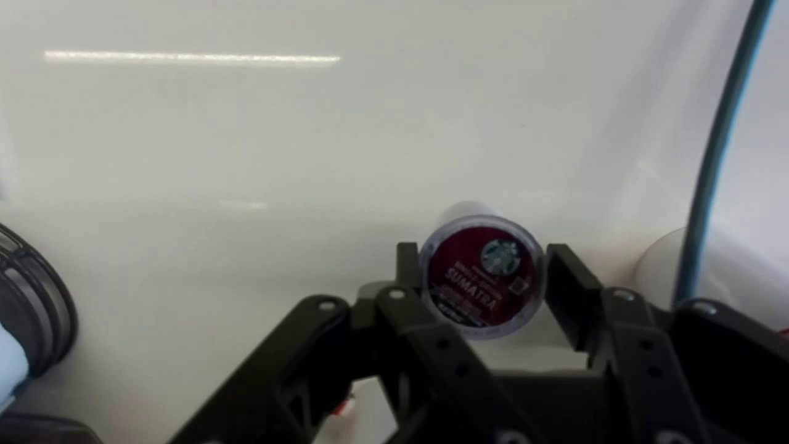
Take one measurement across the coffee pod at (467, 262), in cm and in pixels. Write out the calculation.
True span ≈ 4.8 cm
Endpoints: (430, 235), (534, 312)
Apparent span = √((534 - 430)² + (312 - 235)²) = 129 px
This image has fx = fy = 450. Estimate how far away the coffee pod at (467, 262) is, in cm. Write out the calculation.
Depth = focal length · true span / apparent span = 450 · 4.8 / 129 = 16.7 cm
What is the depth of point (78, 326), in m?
0.371
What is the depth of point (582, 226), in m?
0.300
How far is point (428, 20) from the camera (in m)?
0.248
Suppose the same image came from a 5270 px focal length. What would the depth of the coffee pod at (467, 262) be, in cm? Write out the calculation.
Depth = focal length · true span / apparent span = 5270 · 4.8 / 129 = 196.1 cm
